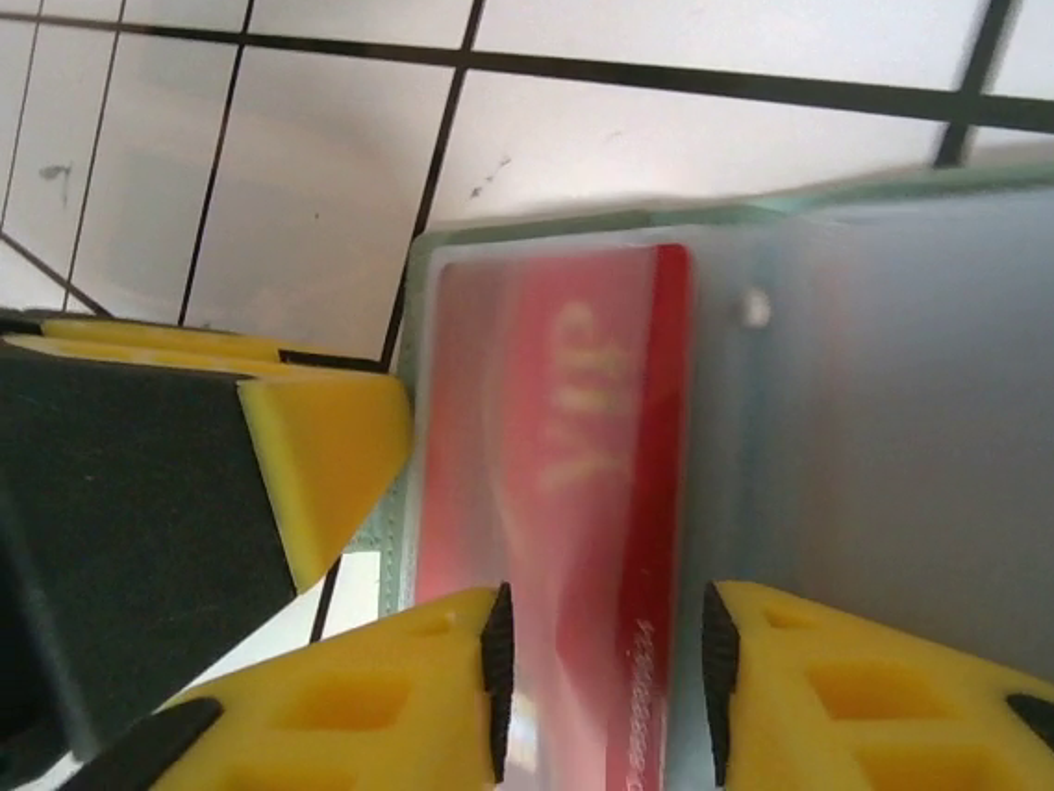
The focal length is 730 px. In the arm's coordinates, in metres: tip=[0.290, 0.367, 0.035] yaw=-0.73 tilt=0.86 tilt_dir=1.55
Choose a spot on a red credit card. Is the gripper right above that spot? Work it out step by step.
Red credit card: at (573, 439)
Spot straight below the gripper: (648, 612)
Offset right in the image ≈ -0.011 m
Offset up in the image ≈ 0.025 m
Image right, in the arm's axes = (cos(yaw), sin(yaw)) = (cos(-0.73), sin(-0.73)) = (0.745, -0.667)
Image up, in the arm's axes = (-sin(yaw), cos(yaw)) = (0.667, 0.745)
Move = offset right × image right + offset up × image up = -0.011 × (0.745, -0.667) + 0.025 × (0.667, 0.745) = (0.008, 0.026) m
New position = tip + move = (0.290, 0.367) + (0.008, 0.026) = (0.298, 0.393) m
Length of the move = √(0.008² + 0.026²) = 0.027 m
Lined up (within 0.02 m)? 0.027 ≥ 0.02, so no
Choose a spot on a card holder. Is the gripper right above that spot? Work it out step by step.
Card holder: at (927, 458)
Spot straight below the gripper: (648, 612)
Offset right in the image ≈ 0.034 m
Offset up in the image ≈ 0.021 m
Image right, in the arm's axes = (cos(yaw), sin(yaw)) = (cos(-0.73), sin(-0.73)) = (0.745, -0.667)
Image up, in the arm's axes = (-sin(yaw), cos(yaw)) = (0.667, 0.745)
Move = offset right × image right + offset up × image up = 0.034 × (0.745, -0.667) + 0.021 × (0.667, 0.745) = (0.039, -0.007) m
New position = tip + move = (0.290, 0.367) + (0.039, -0.007) = (0.329, 0.360) m
Length of the move = √(0.039² + (-0.007)²) = 0.040 m
Lined up (within 0.02 m)? 0.040 ≥ 0.02, so no
